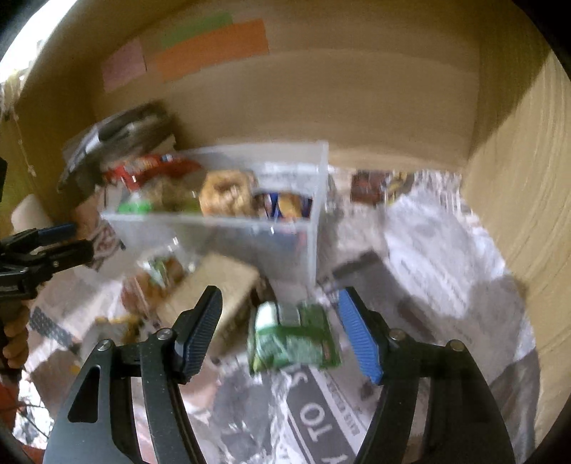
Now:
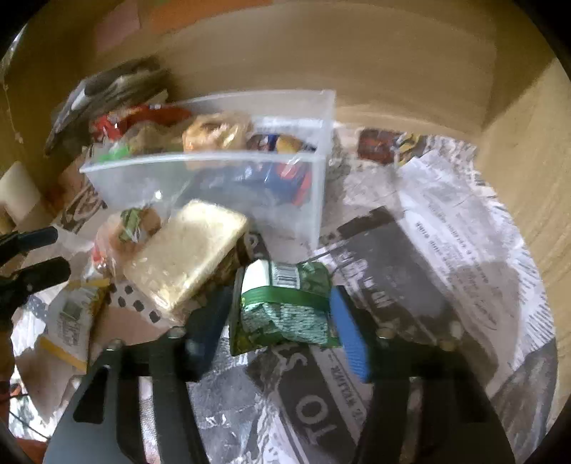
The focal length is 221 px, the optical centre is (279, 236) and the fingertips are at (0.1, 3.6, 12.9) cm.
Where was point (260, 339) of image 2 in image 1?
[271, 363]
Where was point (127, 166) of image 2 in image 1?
[149, 219]
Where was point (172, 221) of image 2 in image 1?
[195, 272]
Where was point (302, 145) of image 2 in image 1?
[300, 199]
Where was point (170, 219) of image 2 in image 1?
[191, 268]
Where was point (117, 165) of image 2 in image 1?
[140, 218]
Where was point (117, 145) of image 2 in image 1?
[138, 197]
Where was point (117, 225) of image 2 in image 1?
[143, 270]
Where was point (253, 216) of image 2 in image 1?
[261, 264]
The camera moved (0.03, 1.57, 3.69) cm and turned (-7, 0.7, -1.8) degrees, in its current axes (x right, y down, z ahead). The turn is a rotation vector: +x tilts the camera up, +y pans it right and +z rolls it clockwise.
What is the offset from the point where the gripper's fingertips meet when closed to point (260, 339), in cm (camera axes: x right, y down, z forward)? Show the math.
Match in image 1: (271, 363)
Lens distortion: too large to triangulate
Depth ≈ 10.1 cm
Right of the camera ≈ -0.9 cm
Down from the camera ≈ 5.1 cm
Offset = (right, down, depth) - fingertips = (-0.9, 5.1, 10.1) - (0.1, 3.6, 12.9) = (-1.0, 1.5, -2.8) cm
Would the fingertips close on that exact spot? maybe
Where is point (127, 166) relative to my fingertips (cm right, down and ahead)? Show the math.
Match in image 1: (149, 219)
Lens distortion: too large to triangulate
Depth ≈ 14.1 cm
Right of the camera ≈ -12.3 cm
Down from the camera ≈ -5.7 cm
Offset = (right, down, depth) - fingertips = (-12.3, -5.7, 14.1) - (0.1, 3.6, 12.9) = (-12.4, -9.3, 1.2) cm
Would the fingertips close on that exact spot? no
